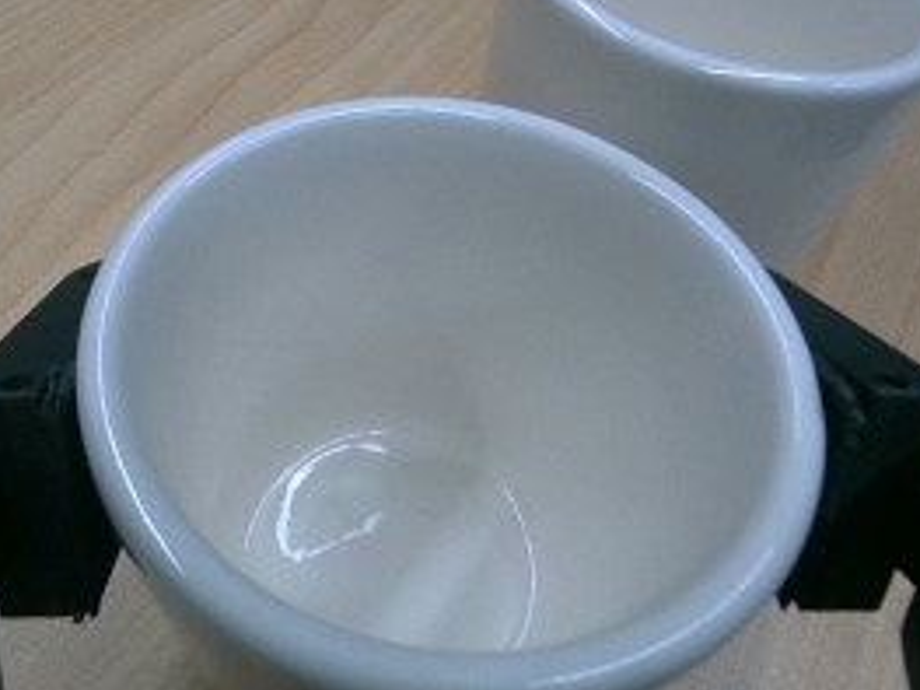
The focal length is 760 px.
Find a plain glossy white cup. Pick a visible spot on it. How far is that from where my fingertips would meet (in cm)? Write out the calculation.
Where the fingertips would meet: at (401, 296), depth ≈ 10.8 cm
Plain glossy white cup: at (453, 408), depth ≈ 10.9 cm
Ahead = object depth - fingertip depth = 10.9 - 10.8 = 0.1 cm
Right of the fingertips ≈ 0.7 cm
Down from the fingertips ≈ 1.6 cm
Total distance = √(ahead² + right² + down²) = √(0.1² + 0.7² + 1.6²) = 1.7 cm
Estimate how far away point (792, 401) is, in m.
0.068
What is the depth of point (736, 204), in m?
0.104
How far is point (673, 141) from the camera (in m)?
0.099
